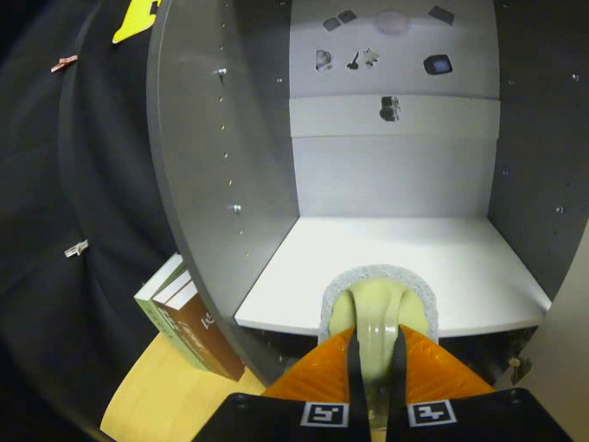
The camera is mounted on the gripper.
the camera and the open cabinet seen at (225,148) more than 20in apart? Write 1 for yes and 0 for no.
0

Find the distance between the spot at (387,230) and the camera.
16.3in

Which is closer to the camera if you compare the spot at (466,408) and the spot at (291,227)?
the spot at (466,408)

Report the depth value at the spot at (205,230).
9.9in

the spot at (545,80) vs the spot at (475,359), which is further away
the spot at (475,359)

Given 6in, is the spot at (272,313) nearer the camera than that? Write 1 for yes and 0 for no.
0

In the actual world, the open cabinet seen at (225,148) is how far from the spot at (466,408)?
11.4in

